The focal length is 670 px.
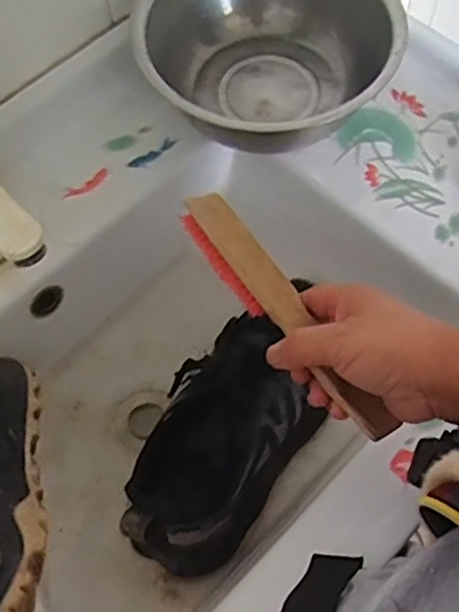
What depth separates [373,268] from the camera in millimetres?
577

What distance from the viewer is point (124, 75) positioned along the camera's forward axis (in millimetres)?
639

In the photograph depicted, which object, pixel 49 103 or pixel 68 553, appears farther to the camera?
pixel 49 103

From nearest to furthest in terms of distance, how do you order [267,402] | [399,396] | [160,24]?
1. [399,396]
2. [267,402]
3. [160,24]

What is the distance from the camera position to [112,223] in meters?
0.574

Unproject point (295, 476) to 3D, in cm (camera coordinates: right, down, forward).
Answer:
(5.6, 14.6, 55.7)

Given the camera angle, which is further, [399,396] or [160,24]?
[160,24]

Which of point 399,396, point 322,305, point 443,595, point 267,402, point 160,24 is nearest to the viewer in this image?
point 443,595

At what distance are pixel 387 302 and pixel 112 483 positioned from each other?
0.319 metres

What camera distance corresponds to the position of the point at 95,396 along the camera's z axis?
645mm

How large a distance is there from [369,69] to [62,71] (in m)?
0.276

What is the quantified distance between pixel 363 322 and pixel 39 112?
380mm

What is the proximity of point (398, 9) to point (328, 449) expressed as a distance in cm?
37.2

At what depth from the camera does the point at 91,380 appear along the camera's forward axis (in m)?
0.645

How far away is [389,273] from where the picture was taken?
0.568 m

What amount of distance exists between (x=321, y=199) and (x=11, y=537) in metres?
0.381

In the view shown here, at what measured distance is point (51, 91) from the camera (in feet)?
2.055

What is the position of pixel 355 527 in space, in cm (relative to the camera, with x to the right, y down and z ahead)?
(8.3, 14.7, 42.6)

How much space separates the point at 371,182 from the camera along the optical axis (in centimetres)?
58.4

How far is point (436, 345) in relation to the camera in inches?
14.23

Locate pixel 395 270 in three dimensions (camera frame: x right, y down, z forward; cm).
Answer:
(14.1, -3.0, 56.4)

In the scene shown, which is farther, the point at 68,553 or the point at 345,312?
the point at 68,553

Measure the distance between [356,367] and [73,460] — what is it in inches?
12.29
